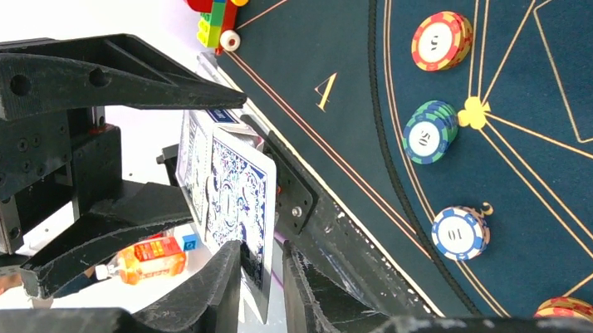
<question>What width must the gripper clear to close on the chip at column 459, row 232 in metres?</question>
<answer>About 0.039 meters.</answer>
